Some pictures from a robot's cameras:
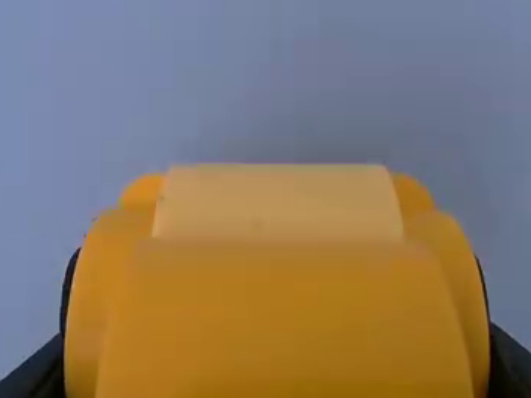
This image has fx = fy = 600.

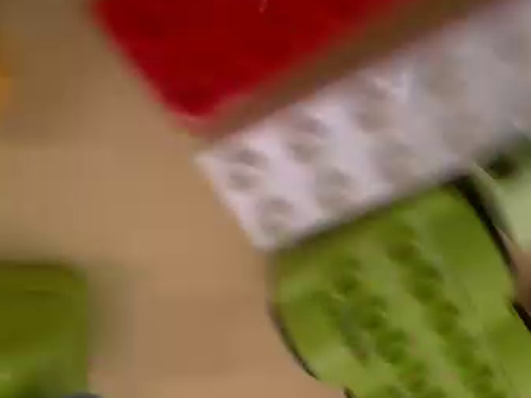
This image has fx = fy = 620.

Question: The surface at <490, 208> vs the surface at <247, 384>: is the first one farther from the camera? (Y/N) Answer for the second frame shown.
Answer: N.

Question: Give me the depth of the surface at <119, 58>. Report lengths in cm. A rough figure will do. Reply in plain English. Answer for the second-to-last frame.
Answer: The estimated depth of the surface at <119, 58> from the camera is 14 cm.

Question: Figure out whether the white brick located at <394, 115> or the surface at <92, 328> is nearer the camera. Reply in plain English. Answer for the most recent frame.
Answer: In the comparison between the surface at <92, 328> and the white brick located at <394, 115>, the closer to the camera is the white brick located at <394, 115>.

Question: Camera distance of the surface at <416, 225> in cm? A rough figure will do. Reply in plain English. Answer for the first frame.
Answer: The camera sees the surface at <416, 225> at a depth of 9 cm.

